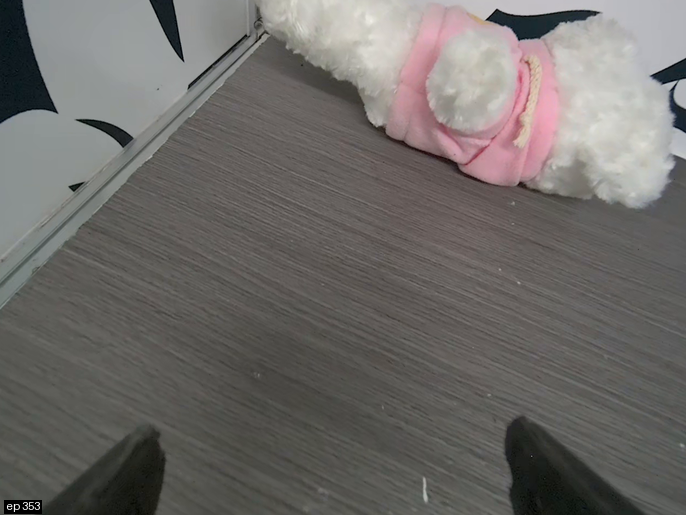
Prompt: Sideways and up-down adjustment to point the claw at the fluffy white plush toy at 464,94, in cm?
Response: To point right at the fluffy white plush toy at 464,94, I need to shift 9.3 cm right and 6.0 cm up.

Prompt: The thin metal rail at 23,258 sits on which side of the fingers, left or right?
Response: Horizontally, the thin metal rail at 23,258 is offset from the gripper to the left.

